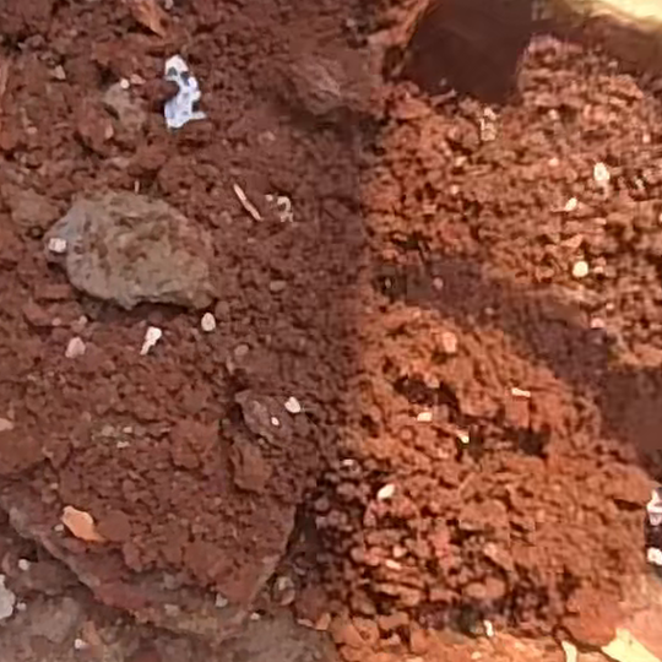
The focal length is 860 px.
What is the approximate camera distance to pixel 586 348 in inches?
18.24

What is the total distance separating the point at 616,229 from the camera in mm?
451

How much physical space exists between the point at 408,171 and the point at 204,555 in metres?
0.230

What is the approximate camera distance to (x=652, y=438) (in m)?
0.491

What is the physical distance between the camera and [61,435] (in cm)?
42.9

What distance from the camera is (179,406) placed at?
1.383ft

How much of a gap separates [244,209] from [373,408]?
119 millimetres

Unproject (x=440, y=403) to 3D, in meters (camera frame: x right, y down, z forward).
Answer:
(0.051, 0.036, 0.428)

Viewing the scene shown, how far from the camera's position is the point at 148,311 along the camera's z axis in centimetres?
42.6

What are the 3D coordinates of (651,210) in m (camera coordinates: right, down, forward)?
(0.156, -0.060, 0.455)

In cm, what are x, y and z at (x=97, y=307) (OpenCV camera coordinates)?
(-12.2, -1.2, 43.6)

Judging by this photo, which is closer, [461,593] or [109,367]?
[109,367]

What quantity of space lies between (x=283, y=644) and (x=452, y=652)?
100 mm

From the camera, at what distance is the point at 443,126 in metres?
0.460

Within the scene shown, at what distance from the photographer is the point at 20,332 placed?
438mm

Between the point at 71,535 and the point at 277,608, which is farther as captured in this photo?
the point at 277,608

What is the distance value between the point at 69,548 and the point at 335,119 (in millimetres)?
266

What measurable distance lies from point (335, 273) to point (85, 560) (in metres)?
0.201

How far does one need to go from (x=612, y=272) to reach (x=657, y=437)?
0.099 m

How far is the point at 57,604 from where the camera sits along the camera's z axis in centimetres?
52.4
